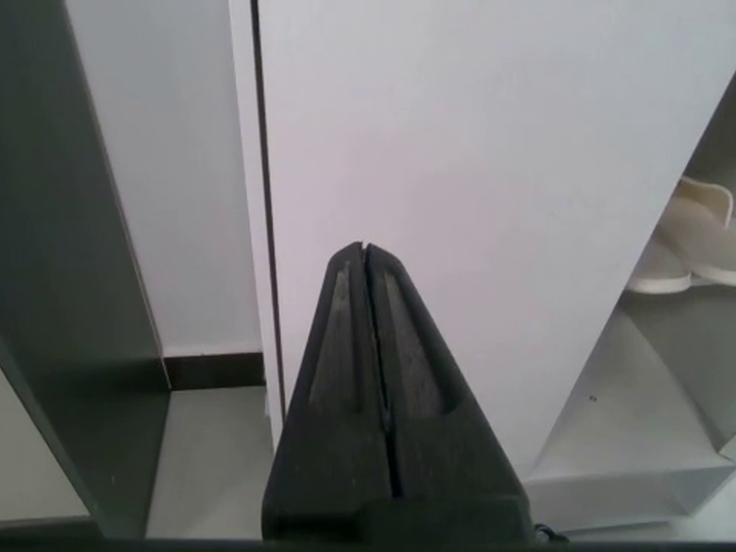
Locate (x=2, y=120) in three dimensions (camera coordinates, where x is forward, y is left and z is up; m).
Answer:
(0.287, 0.223, 0.095)

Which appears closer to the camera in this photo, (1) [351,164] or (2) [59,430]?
(1) [351,164]

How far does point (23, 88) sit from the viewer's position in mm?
313

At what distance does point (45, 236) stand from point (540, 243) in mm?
327

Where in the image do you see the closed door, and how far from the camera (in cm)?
(494,200), 26.5 cm

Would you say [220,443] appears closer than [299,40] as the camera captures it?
No

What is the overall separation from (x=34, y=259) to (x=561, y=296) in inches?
13.50

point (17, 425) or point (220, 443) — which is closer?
point (17, 425)

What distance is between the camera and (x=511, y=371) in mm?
361

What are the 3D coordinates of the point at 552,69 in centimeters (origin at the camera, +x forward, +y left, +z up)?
(22.6, -8.0, 9.0)

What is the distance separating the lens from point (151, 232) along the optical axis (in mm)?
518

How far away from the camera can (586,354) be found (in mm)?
360

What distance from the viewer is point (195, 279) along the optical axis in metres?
0.566

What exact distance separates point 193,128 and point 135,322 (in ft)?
0.723

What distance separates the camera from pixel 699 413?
0.529 m

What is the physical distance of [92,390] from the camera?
405mm

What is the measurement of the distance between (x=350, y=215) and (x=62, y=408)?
266 mm

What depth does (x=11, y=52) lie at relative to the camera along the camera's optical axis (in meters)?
0.300
